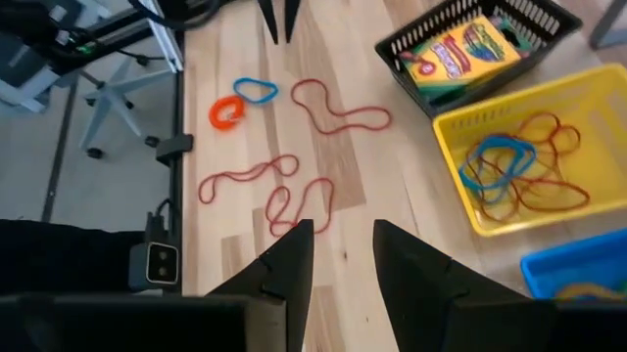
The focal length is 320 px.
**Is the yellow basket near <584, 97> closer to the image's right edge than to its left edge?
A. no B. yes**
B

**If the black basket near <541, 20> is the target, which direction of camera turn would worsen the aim, right or left?
A. right B. left**
B

**For a narrow frame that holds only half the photo, left or right, which half should go in so the part of the blue basket near <589, 260> is included?
A. right B. left**
A

